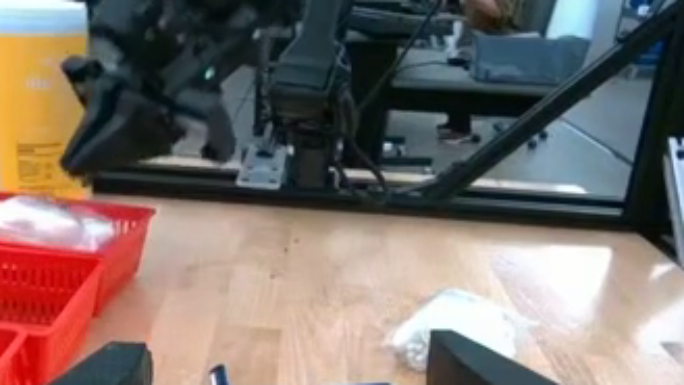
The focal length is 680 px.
Operator: Guess how far the spot at (460, 261) is from the lens. I need it in cm. Digits only.
Robot: 65.7
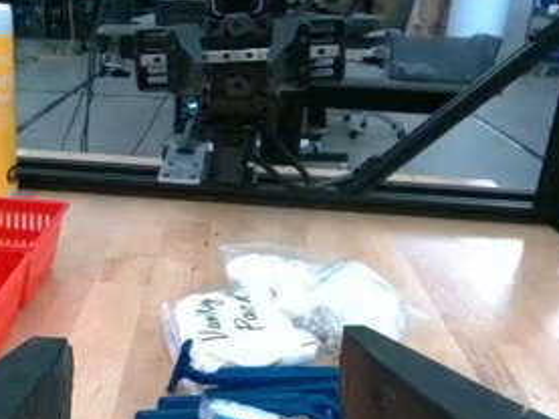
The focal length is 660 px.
Operator: Guess how far the spot at (525, 234) is from the lens. I need it in cm. Digits only.
Robot: 75.1
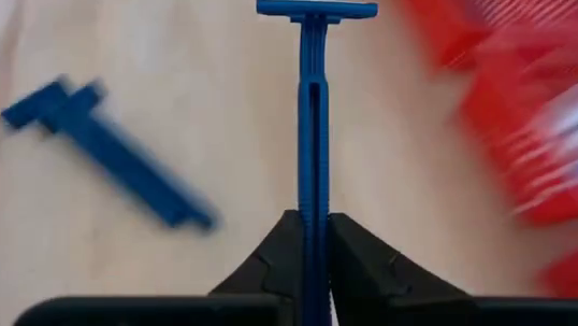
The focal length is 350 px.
Operator: Guess how far the spot at (560, 178) is from the lens. I need it in cm. Digits only.
Robot: 18.6
